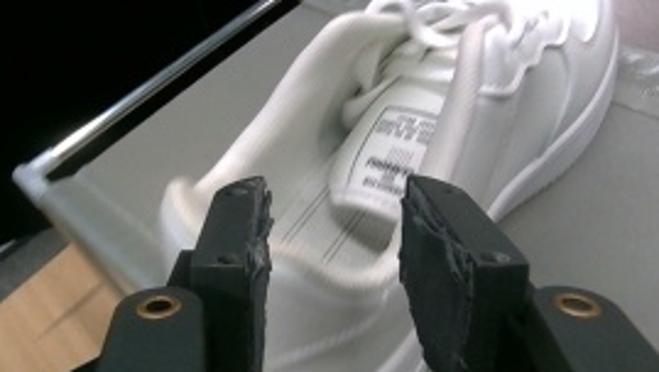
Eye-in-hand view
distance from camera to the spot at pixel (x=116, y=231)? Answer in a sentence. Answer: Looking through the camera, the spot at pixel (x=116, y=231) is about 27.5 centimeters away.
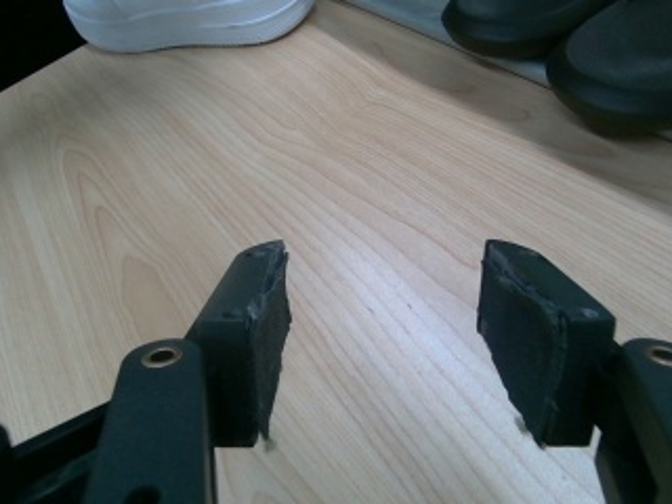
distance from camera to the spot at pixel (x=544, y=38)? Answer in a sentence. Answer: Looking through the camera, the spot at pixel (x=544, y=38) is about 24.4 centimeters away.
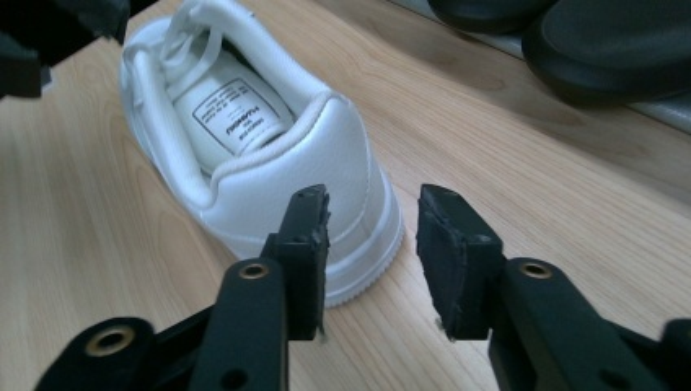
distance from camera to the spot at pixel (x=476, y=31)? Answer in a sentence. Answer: Looking through the camera, the spot at pixel (x=476, y=31) is about 23.0 centimeters away.
